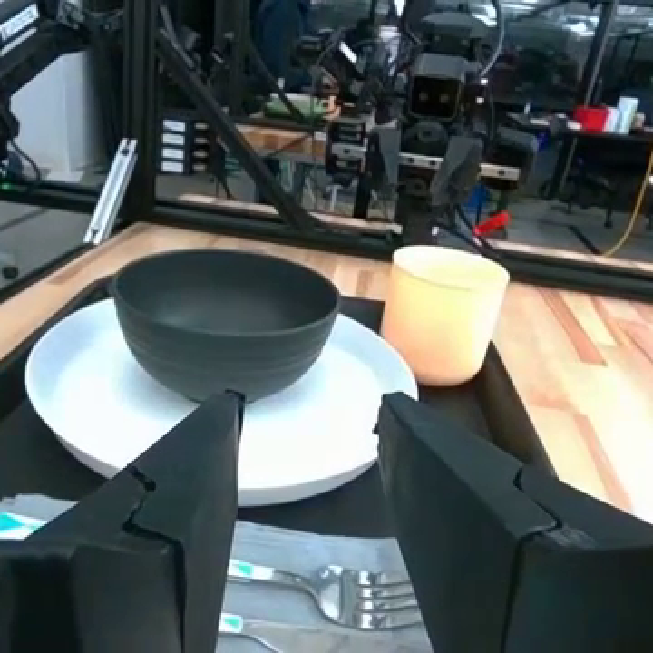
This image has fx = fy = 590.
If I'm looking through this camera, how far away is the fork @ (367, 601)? ~27.1 centimeters.
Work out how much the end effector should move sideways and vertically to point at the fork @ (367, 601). 3.6 centimeters to the right, then 16.0 centimeters down.
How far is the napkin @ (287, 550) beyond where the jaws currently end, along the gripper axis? ~13.9 centimeters.
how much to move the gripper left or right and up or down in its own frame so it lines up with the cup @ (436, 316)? 11.3 centimeters to the right, then 9.2 centimeters down.
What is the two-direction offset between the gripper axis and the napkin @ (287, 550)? 0.0 centimeters to the left, then 15.4 centimeters down.
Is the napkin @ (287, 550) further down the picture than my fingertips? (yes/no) Yes.
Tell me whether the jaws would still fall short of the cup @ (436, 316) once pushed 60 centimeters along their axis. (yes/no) No.
